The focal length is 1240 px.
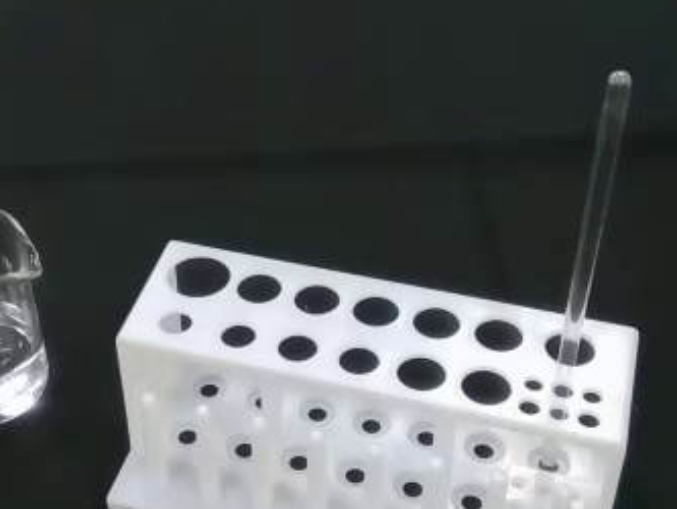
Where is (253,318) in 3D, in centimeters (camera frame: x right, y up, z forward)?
(-4.0, -3.0, 57.5)

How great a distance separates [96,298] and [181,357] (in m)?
0.16

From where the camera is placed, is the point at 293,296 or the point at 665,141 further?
the point at 665,141

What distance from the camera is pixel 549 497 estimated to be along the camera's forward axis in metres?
0.55

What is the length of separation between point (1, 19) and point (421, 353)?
521 mm

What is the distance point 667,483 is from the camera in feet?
2.03

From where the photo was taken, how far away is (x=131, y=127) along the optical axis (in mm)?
828

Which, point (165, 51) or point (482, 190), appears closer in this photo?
point (482, 190)

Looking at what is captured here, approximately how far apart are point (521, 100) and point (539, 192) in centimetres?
9.9

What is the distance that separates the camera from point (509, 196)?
778 millimetres

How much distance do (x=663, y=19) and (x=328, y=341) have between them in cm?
48.8

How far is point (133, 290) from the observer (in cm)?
71.3

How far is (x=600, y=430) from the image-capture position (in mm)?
529

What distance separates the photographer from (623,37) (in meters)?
0.91

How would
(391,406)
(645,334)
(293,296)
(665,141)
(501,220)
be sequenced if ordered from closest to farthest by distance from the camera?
(391,406), (293,296), (645,334), (501,220), (665,141)

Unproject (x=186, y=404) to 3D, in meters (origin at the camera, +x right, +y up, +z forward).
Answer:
(-0.071, -0.070, 0.580)

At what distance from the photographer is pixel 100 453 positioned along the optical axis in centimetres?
62.7
